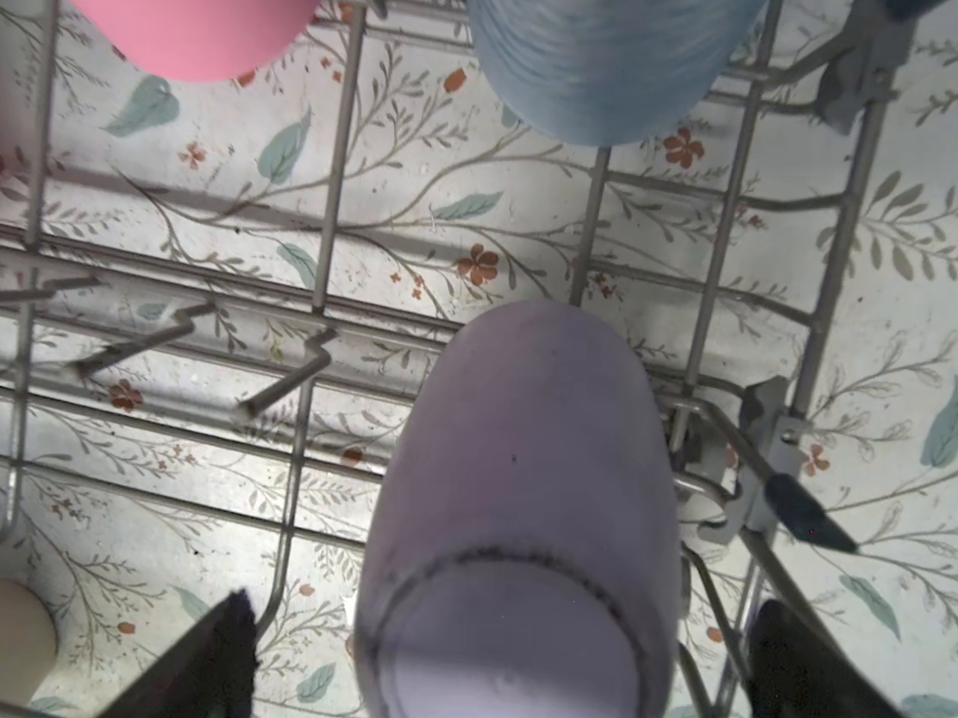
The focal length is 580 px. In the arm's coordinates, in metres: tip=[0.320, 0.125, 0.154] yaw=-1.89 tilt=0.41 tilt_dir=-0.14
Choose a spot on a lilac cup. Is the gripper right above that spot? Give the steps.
Lilac cup: at (511, 512)
Where the gripper would land: (495, 630)
Offset right in the picture ≈ 0.002 m
Offset up in the picture ≈ 0.019 m
Picture right, in the arm's axes = (cos(yaw), sin(yaw)) = (cos(-1.89), sin(-1.89)) = (-0.314, -0.949)
Picture up, in the arm's axes = (-sin(yaw), cos(yaw)) = (0.949, -0.314)
Move = offset right × picture right + offset up × picture up = 0.002 × (-0.314, -0.949) + 0.019 × (0.949, -0.314) = (0.017, -0.008) m
New position = tip + move = (0.320, 0.125) + (0.017, -0.008) = (0.337, 0.117) m
Distance to move = √(0.017² + (-0.008)²) = 0.019 m
Lined up (within 0.02 m)? 0.019 < 0.02, so yes
